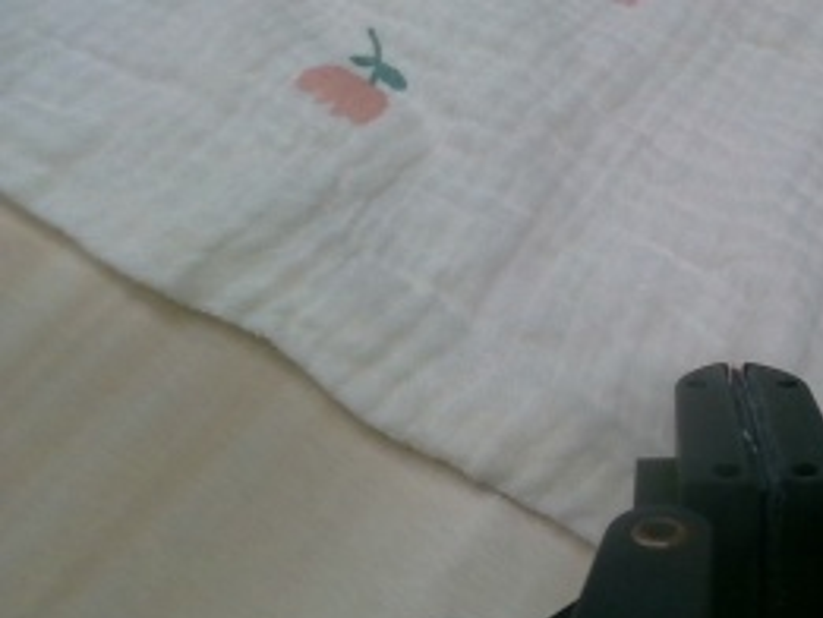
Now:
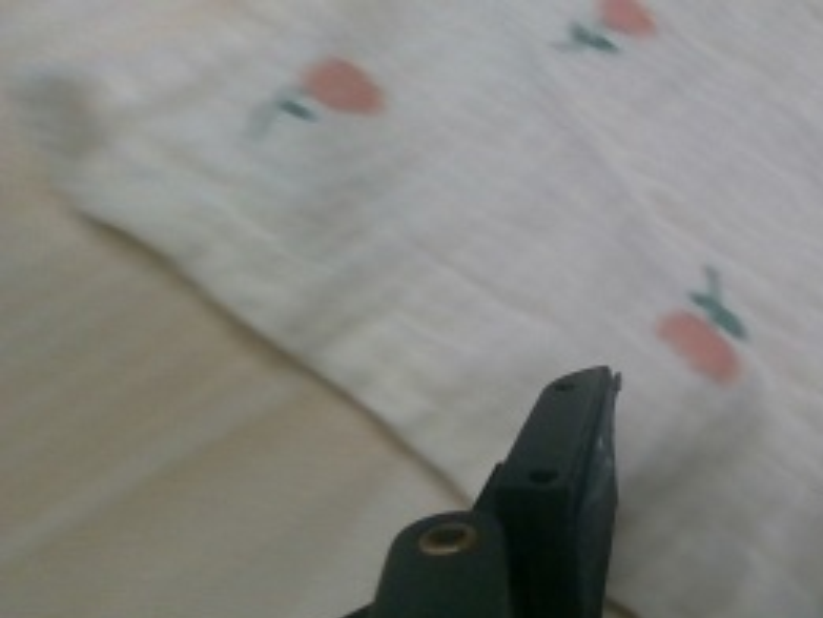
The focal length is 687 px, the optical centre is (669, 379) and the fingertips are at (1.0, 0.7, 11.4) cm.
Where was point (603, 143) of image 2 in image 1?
out of view
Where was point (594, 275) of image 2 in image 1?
[231, 39]
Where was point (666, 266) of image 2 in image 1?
[321, 31]
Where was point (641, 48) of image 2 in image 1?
out of view
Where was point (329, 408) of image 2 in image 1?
out of view
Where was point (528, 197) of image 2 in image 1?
out of view
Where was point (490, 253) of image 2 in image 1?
[122, 31]
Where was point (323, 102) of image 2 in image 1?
out of view
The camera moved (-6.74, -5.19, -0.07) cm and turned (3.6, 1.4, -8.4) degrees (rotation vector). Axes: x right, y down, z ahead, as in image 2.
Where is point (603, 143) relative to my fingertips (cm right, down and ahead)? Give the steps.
Same point in image 1: out of view, so can't triangulate
Depth by eye ≈ 16.3 cm
Right of the camera = (x − centre x) × depth / focal length = (603 − 669) × 16.3 / 687 = -1.6 cm
Down from the camera = (y − centre y) × depth / focal length = (143 − 379) × 16.3 / 687 = -5.6 cm
From the fingertips = (right, down, depth) − fingertips = (-1.6, -5.6, 16.3) − (1.0, 0.7, 11.4) = (-2.6, -6.3, 4.9) cm
Between the fingers? no
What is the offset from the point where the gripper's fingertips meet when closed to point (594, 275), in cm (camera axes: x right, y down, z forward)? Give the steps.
Same point in image 1: (231, 39)
Lens distortion: small
With the camera's turn undone = (231, 39) rotated by (-3.6, -1.4, 8.4) degrees = (272, 27)
Shift in x = 272 − 594 = -322 px
Pixels from centre = 272 − 669 = -397 px
Depth = (focal length × move right − pixels from centre × move ahead) / shift = (687 × (-6.74) − (-397) × (-0.07)) / (-322) = (-4630.38 − 27.79) / (-322) = -4658.17 / (-322) = 14.5 cm
Right of the camera = (x − centre x) × depth / focal length = (594 − 669) × 14.5 / 687 = -1.6 cm
Down from the camera = (y − centre y) × depth / focal length = (275 − 379) × 14.5 / 687 = -2.2 cm
From the fingertips = (right, down, depth) − fingertips = (-1.6, -2.2, 14.5) − (1.0, 0.7, 11.4) = (-2.6, -2.9, 3.1) cm
Between the fingers? no
